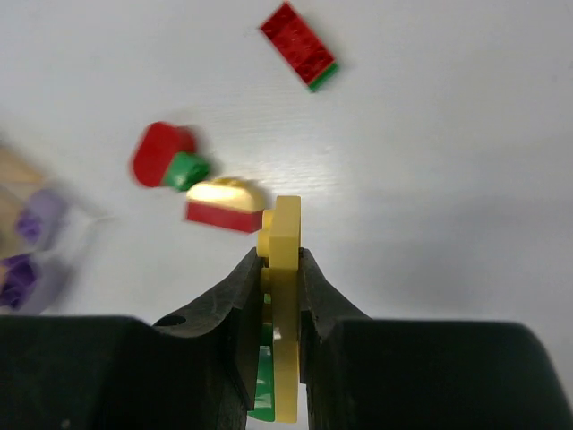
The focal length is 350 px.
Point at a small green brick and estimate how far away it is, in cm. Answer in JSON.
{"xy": [188, 169], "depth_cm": 30.9}
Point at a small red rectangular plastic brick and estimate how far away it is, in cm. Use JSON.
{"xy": [200, 212], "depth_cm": 31.0}
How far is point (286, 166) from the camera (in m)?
0.32
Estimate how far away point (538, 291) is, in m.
0.28
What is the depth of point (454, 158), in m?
0.29
